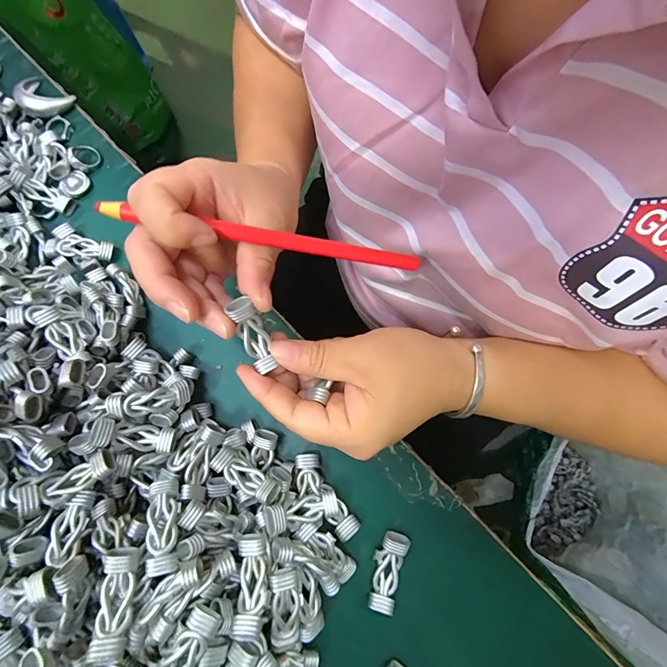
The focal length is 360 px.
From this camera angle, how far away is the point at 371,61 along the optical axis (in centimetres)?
18.9

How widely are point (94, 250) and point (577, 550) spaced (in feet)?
2.615

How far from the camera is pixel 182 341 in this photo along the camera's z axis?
25.8cm

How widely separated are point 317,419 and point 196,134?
1223 millimetres

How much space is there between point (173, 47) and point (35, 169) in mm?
1162

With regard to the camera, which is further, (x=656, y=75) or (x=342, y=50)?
(x=342, y=50)

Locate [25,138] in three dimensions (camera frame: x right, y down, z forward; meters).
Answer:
(-0.246, -0.155, 0.275)

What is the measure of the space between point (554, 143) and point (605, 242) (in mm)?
49

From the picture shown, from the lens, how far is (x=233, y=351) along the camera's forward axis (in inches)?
10.13

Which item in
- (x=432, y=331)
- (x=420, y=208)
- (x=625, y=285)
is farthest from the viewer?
(x=432, y=331)

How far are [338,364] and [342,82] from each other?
158mm

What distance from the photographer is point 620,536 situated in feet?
1.761

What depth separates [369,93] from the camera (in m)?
0.201

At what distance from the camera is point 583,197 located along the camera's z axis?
158mm

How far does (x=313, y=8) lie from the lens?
7.21 inches

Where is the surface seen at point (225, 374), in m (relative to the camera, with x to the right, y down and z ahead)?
(-0.078, 0.030, 0.253)

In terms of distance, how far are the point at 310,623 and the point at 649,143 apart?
0.271 m

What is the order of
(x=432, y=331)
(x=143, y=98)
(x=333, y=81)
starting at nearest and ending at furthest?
(x=333, y=81) → (x=432, y=331) → (x=143, y=98)

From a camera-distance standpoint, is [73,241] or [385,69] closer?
[385,69]

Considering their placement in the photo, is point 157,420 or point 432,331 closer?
point 157,420

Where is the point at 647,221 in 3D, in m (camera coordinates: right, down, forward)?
(0.119, -0.043, 0.141)

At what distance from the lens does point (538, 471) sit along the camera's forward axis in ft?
1.395

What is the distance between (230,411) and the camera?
0.247 metres
